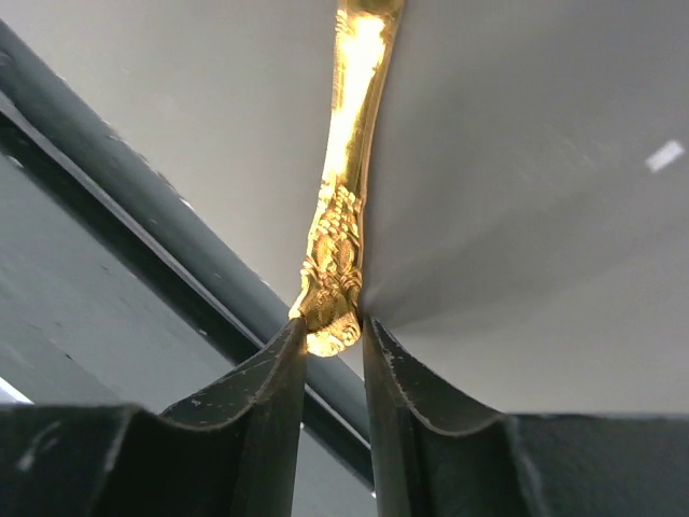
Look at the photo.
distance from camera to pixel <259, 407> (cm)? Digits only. 6.9
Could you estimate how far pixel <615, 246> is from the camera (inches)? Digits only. 4.6
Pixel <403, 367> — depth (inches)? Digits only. 3.7
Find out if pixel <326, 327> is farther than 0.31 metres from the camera no
